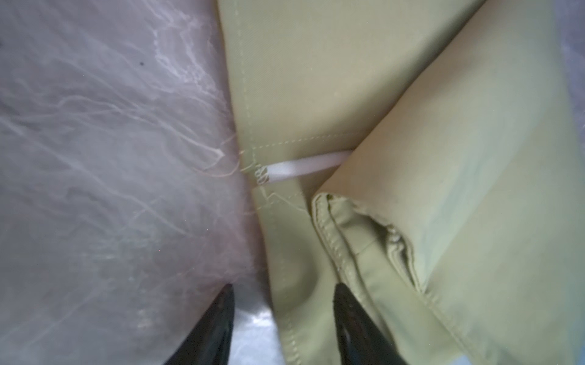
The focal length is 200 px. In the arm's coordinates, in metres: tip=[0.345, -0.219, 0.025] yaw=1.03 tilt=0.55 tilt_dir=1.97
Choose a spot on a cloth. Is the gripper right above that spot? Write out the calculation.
Cloth: at (490, 237)
Going straight down, the gripper lands at: (282, 287)
Offset right in the image ~ 0.123 m
Offset up in the image ~ 0.017 m
Image right, in the arm's axes = (cos(yaw), sin(yaw)) = (cos(1.03), sin(1.03)) = (0.515, 0.857)
Image up, in the arm's axes = (-sin(yaw), cos(yaw)) = (-0.857, 0.515)
Move = offset right * image right + offset up * image up = 0.123 * (0.515, 0.857) + 0.017 * (-0.857, 0.515) = (0.049, 0.114) m
Target = tip + move = (0.345, -0.219) + (0.049, 0.114) = (0.394, -0.105) m
Length of the move = sqrt(0.049**2 + 0.114**2) = 0.124 m
Lined up (within 0.02 m)? 0.124 >= 0.02, so no
